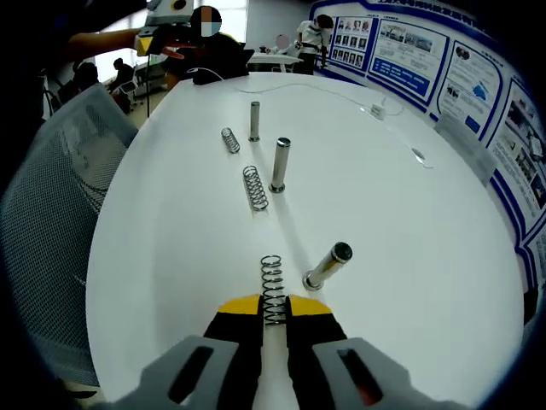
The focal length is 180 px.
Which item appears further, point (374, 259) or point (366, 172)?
point (366, 172)

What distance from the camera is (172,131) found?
0.826 feet

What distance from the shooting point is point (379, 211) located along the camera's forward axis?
18.4cm

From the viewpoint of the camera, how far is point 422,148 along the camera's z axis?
0.35m

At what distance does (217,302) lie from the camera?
4.49 inches

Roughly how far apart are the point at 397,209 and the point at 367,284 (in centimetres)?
11.6

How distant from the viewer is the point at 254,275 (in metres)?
0.13

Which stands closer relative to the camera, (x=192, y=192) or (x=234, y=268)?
(x=234, y=268)

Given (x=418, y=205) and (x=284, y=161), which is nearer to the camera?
(x=284, y=161)

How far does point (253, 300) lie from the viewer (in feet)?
0.32

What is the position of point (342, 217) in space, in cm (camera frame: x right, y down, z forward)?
(6.7, 0.6, 17.3)

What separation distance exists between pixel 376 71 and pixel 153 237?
304.5 centimetres

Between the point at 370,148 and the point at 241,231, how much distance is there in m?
0.26

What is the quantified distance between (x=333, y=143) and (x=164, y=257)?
0.27 meters

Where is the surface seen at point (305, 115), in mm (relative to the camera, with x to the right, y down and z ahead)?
(59, -190, 319)

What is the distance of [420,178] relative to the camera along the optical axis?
0.24 meters

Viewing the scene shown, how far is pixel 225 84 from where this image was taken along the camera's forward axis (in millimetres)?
461

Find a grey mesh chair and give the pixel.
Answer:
[51,171]
